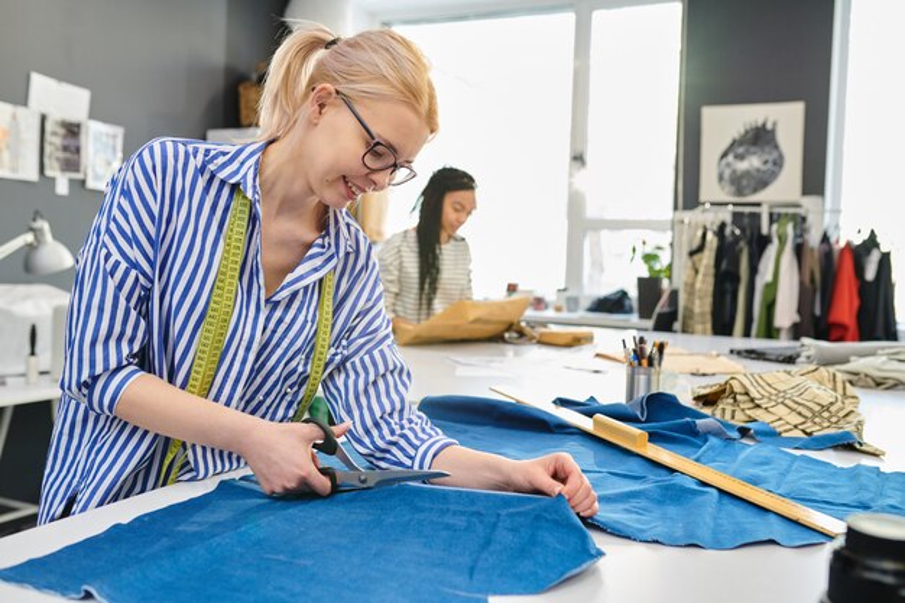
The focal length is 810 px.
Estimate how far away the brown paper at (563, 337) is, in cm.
300.2
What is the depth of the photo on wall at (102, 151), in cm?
444.1
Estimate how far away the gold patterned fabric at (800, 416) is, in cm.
166.9
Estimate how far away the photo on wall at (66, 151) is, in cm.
418.8
